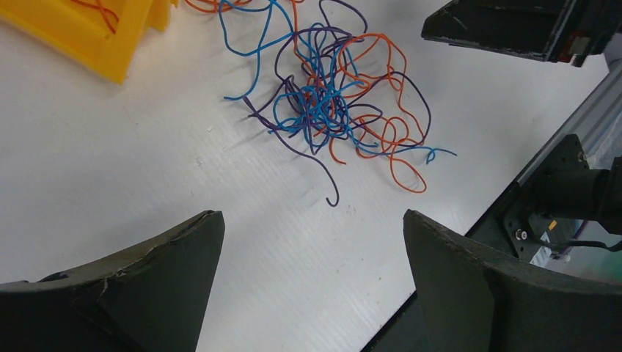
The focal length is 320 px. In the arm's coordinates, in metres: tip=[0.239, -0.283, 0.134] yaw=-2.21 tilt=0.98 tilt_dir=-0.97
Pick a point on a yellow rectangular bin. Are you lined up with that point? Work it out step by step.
Yellow rectangular bin: at (76, 25)
Going straight down, the gripper lands at: (246, 207)
Offset right in the image: about -0.106 m
Offset up in the image: about 0.103 m
Image right, in the arm's axes = (cos(yaw), sin(yaw)) = (cos(-2.21), sin(-2.21)) = (-0.597, -0.803)
Image up, in the arm's axes = (-sin(yaw), cos(yaw)) = (0.803, -0.597)
Move = offset right * image right + offset up * image up = -0.106 * (-0.597, -0.803) + 0.103 * (0.803, -0.597) = (0.146, 0.024) m
New position = tip + move = (0.239, -0.283) + (0.146, 0.024) = (0.385, -0.259) m
Length of the move = sqrt(0.146^2 + 0.024^2) = 0.148 m
Lined up (within 0.02 m)? 0.148 >= 0.02, so no
